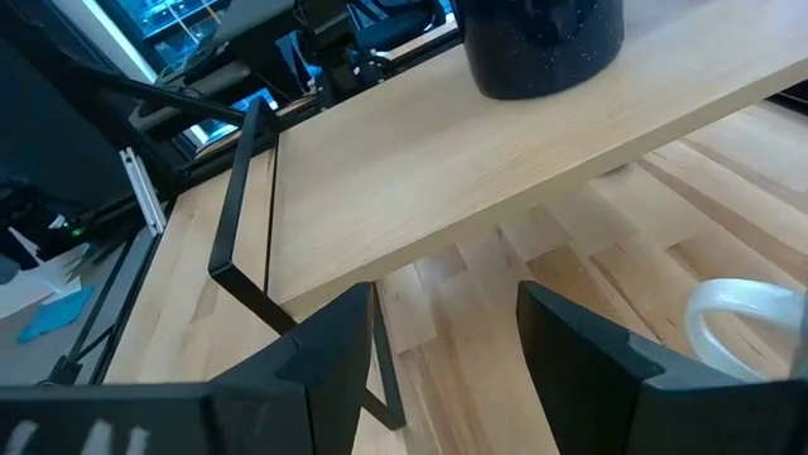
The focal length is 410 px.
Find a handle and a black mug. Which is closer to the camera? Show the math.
Handle: at (766, 302), depth ≈ 15.4 cm
Black mug: at (543, 43), depth ≈ 21.0 cm
Comparison: 15.4 < 21.0
Answer: handle
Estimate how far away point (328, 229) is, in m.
0.22
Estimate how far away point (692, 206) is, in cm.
31.7
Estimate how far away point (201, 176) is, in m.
0.73
